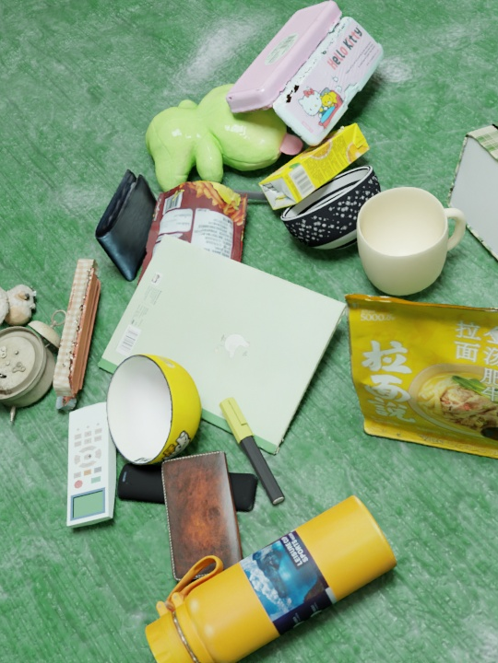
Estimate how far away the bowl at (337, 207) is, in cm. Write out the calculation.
Edges: (290, 234), (378, 178)
True size across the line of sight ≈ 12.2 cm
Size in the image = √((378 − 290)² + (234 − 178)²) = 104 px
Focal length ≈ 850 px
Depth = focal length × true size ÷ size in the image = 850 × 12.2 ÷ 104 = 99.7 cm
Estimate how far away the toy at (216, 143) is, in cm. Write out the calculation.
Edges: (153, 163), (284, 124)
True size across the line of sight ≈ 18.0 cm
Size in the image = √((284 − 153)² + (163 − 124)²) = 137 px
Depth = focal length × true size ÷ size in the image = 850 × 18.0 ÷ 137 = 111.7 cm
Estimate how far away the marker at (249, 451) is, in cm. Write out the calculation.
Edges: (225, 399), (278, 504)
True size across the line of sight ≈ 12.5 cm
Size in the image = √((278 − 225)² + (504 − 399)²) = 118 px
Depth = focal length × true size ÷ size in the image = 850 × 12.5 ÷ 118 = 90.0 cm
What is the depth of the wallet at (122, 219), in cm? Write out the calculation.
Edges: (145, 179), (111, 261)
True size across the line of sight ≈ 11.1 cm
Size in the image = √((145 − 111)² + (261 − 179)²) = 89 px
Depth = focal length × true size ÷ size in the image = 850 × 11.1 ÷ 89 = 106.0 cm
